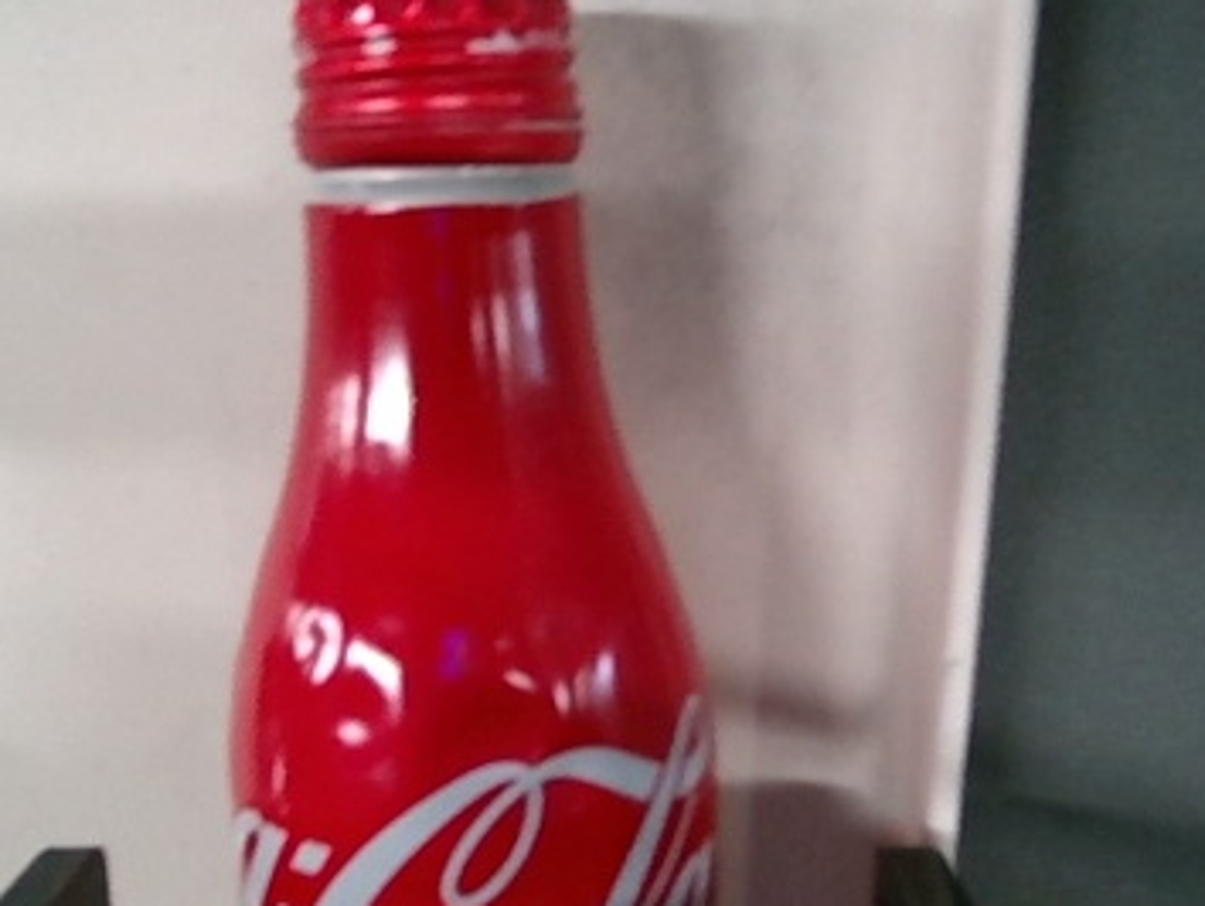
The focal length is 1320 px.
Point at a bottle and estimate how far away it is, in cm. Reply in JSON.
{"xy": [471, 720], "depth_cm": 12.9}
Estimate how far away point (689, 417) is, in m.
0.172
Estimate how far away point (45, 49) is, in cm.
18.2
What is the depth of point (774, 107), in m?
0.162
